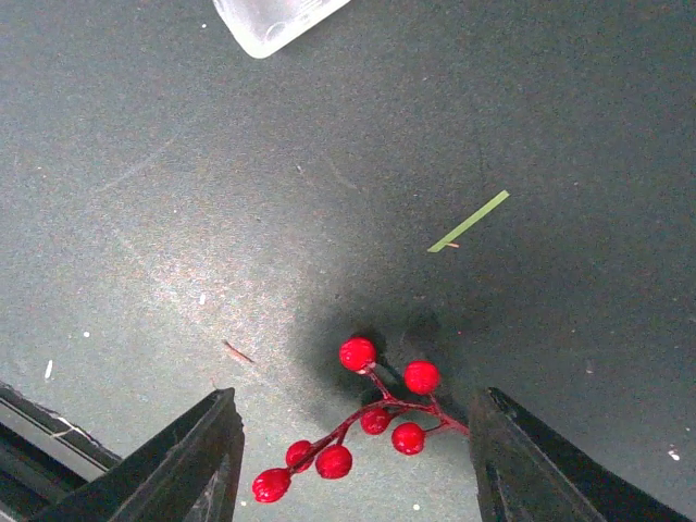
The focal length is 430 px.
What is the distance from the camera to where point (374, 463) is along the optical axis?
0.122 meters

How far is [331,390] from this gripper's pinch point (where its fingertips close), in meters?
0.026

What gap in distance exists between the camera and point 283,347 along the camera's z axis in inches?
4.81

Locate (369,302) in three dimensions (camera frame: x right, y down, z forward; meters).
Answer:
(0.007, 0.011, 0.115)

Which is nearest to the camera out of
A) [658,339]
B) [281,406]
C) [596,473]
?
[596,473]

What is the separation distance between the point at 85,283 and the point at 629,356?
15.5cm

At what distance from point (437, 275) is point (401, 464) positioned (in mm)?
56

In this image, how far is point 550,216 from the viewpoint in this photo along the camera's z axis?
0.339 ft

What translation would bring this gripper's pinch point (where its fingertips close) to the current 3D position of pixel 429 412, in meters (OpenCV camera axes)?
(0.020, 0.007, 0.018)

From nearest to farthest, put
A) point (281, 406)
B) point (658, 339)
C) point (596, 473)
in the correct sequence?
point (596, 473) < point (658, 339) < point (281, 406)

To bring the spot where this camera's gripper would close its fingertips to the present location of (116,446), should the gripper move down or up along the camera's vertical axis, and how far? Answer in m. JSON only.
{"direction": "down", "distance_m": 0.028}

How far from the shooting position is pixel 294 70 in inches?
4.36

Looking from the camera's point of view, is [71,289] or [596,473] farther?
[71,289]

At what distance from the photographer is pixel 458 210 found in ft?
0.353

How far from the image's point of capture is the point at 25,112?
129mm

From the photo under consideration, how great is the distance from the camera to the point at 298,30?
0.103 meters

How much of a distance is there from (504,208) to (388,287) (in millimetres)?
35

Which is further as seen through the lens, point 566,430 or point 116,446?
point 116,446

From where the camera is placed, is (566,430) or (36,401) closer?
(566,430)

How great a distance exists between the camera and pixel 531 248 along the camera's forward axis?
10.5 cm

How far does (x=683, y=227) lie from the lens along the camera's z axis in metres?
0.098

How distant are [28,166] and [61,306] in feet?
0.147

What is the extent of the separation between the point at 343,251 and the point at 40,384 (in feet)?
0.375

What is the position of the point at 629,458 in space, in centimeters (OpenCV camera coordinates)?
(7.3, 5.0, 10.7)

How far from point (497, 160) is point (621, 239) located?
1.38 inches

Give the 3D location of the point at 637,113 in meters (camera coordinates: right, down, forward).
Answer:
(0.068, -0.034, 0.097)

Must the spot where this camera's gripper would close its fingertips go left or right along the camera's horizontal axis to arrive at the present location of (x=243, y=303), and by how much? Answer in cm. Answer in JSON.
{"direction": "left", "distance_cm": 3.2}
